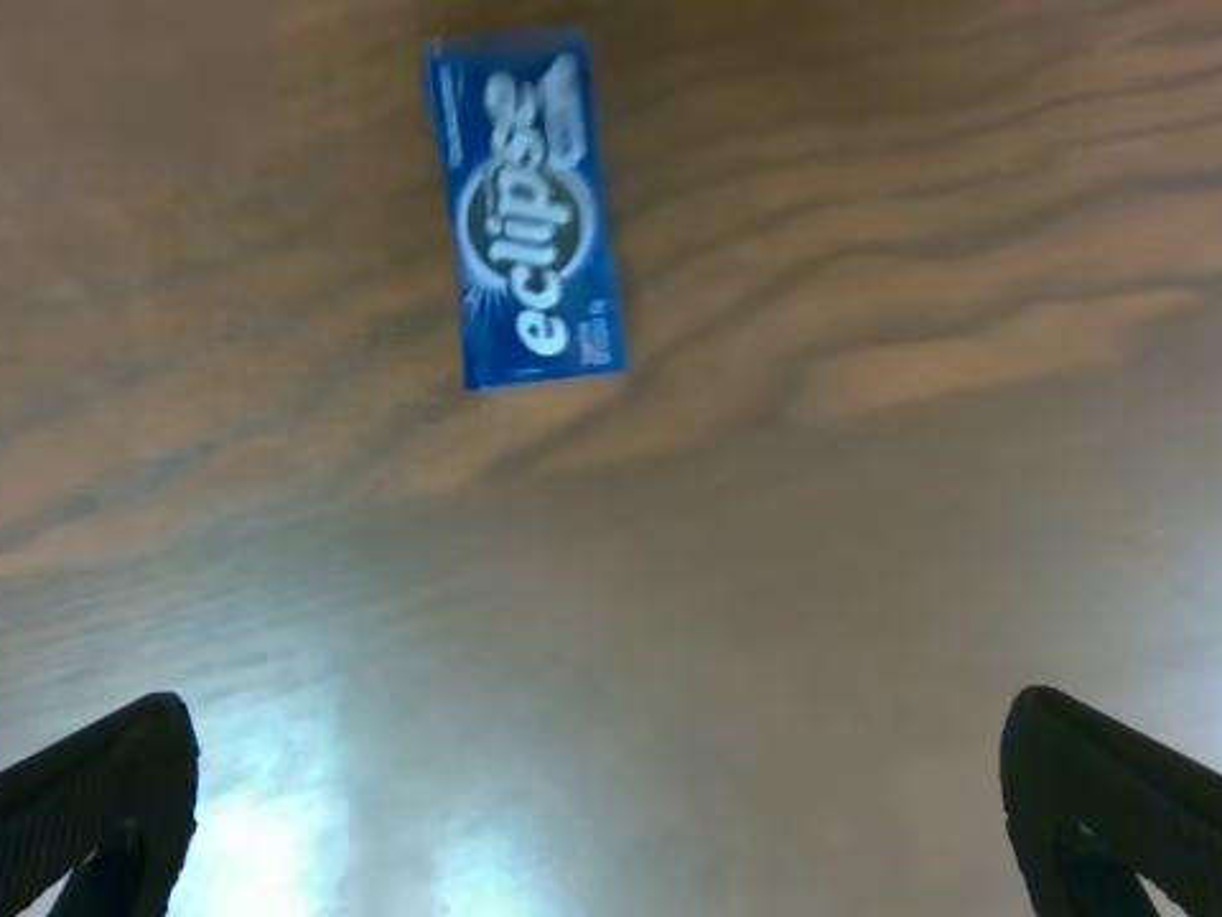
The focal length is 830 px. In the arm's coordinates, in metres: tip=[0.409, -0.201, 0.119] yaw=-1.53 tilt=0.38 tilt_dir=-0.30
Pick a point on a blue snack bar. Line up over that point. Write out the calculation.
Blue snack bar: pixel (505, 85)
Going straight down, the gripper lands at: (524, 554)
Gap right in the image ≈ -0.006 m
Gap up in the image ≈ 0.109 m
Image right, in the arm's axes = (cos(yaw), sin(yaw)) = (cos(-1.53), sin(-1.53)) = (0.041, -0.999)
Image up, in the arm's axes = (-sin(yaw), cos(yaw)) = (0.999, 0.041)
Move = gap right * image right + gap up * image up = -0.006 * (0.041, -0.999) + 0.109 * (0.999, 0.041) = (0.109, 0.010) m
New position = tip + move = (0.409, -0.201) + (0.109, 0.010) = (0.518, -0.191) m
Length of the move = sqrt(0.109^2 + 0.010^2) = 0.109 m
Already lined up (within 0.02 m)? 0.109 >= 0.02, so no
